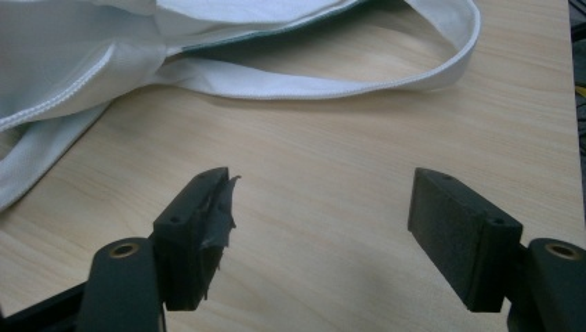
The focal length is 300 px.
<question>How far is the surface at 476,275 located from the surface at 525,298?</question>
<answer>0.010 m</answer>
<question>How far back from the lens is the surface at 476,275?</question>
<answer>0.070 m</answer>
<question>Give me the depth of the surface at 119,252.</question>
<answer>0.067 m</answer>
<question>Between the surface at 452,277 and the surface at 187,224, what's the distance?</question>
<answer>0.069 m</answer>
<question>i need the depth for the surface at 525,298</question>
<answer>0.064 m</answer>
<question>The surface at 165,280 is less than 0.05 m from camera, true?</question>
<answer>No</answer>
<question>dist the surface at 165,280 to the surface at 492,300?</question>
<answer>0.078 m</answer>
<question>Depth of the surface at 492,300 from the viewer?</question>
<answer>0.071 m</answer>
